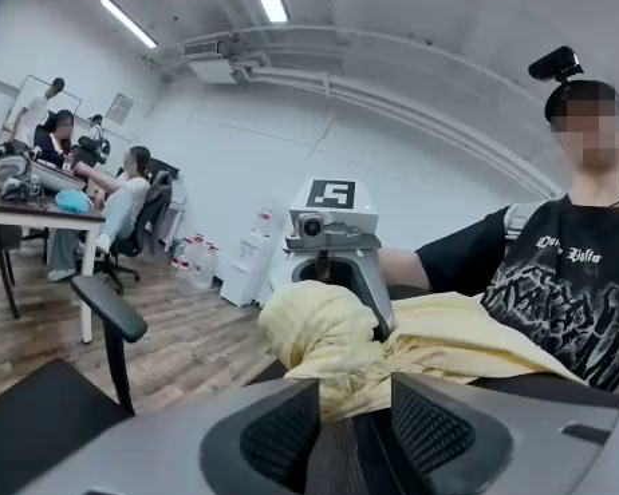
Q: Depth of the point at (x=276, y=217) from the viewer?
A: 2.43 metres or so.
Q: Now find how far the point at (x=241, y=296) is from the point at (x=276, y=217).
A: It comes to 0.99 metres.
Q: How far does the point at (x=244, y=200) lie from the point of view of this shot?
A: Looks like 2.74 metres.
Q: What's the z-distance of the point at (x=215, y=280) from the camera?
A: Depth: 2.78 metres.
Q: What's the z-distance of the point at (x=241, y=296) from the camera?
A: 2.29 metres.
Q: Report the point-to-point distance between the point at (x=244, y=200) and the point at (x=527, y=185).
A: approx 3.44 metres
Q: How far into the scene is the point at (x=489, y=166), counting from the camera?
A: Roughly 1.88 metres from the viewpoint.
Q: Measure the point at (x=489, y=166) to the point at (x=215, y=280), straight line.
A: About 3.94 metres, straight-line.
